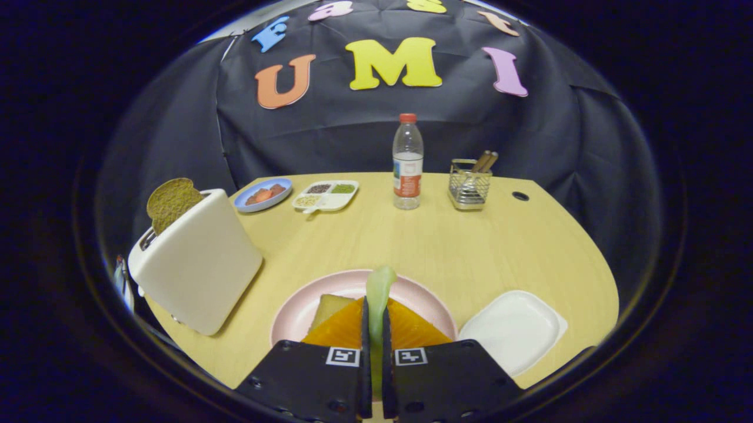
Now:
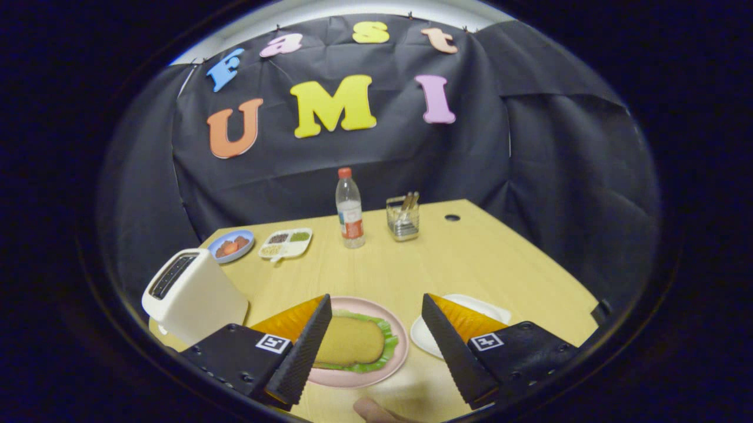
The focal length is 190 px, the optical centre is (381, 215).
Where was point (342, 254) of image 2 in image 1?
[390, 214]
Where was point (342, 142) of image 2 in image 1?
[401, 98]
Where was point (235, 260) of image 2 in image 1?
[264, 210]
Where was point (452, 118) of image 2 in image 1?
[524, 93]
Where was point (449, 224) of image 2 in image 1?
[517, 202]
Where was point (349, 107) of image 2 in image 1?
[411, 65]
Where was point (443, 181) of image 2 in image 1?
[509, 157]
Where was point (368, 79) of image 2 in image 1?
[431, 41]
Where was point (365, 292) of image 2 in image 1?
[410, 265]
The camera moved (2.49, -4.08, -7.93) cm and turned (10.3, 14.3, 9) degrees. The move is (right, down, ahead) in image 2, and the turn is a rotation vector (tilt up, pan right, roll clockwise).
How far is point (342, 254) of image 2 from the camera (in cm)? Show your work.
Match in image 1: (390, 214)
Lens distortion: too large to triangulate
Depth ≈ 47.7 cm
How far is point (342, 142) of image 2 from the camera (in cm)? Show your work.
Match in image 1: (401, 98)
Lens distortion: too large to triangulate
Depth ≈ 72.7 cm
